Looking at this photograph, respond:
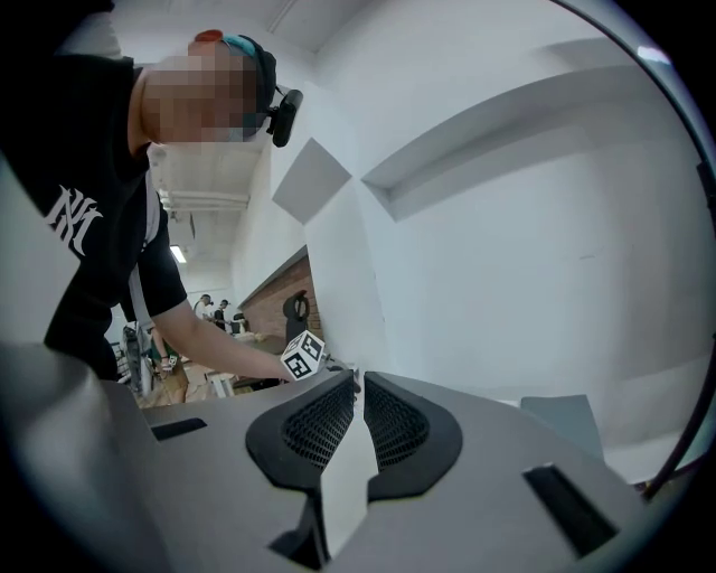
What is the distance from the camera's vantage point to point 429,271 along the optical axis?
57.7 centimetres

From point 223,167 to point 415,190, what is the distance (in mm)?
2617

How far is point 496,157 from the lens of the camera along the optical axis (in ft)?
1.144

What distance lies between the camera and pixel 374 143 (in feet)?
1.562

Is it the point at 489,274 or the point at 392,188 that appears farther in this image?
the point at 392,188

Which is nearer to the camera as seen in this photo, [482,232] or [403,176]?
[482,232]

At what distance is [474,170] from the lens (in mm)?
406

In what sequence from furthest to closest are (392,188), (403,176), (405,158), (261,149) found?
(261,149) > (392,188) > (403,176) > (405,158)

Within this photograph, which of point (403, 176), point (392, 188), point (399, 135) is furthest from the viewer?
point (392, 188)

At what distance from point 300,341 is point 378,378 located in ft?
0.971

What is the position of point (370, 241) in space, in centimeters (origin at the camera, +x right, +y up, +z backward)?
(3.7, 14.7, -52.7)

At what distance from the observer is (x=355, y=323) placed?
2.013 feet

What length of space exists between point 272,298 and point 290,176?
1.690 metres

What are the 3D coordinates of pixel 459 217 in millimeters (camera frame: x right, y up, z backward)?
(321, 224, -474)

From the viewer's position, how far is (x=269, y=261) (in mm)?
1497

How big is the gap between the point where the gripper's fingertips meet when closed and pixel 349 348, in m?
0.585

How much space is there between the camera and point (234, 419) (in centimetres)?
4.6

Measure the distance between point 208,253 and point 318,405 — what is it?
551.2 cm

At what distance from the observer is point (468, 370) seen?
503 mm

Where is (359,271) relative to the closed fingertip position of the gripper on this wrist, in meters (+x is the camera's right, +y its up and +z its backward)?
(0.009, 0.107, -0.459)

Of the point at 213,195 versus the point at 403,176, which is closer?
the point at 403,176

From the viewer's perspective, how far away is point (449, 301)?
537 millimetres

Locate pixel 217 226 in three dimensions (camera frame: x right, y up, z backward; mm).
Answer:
(-2922, 1255, -2779)

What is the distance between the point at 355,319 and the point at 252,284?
220.9cm

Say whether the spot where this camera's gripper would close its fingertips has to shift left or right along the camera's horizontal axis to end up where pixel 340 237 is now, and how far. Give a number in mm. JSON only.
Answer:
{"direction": "left", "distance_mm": 63}

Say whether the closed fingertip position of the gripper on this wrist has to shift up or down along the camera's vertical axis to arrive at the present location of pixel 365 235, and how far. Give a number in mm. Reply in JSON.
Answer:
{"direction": "up", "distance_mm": 219}

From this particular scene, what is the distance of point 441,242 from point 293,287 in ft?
4.181
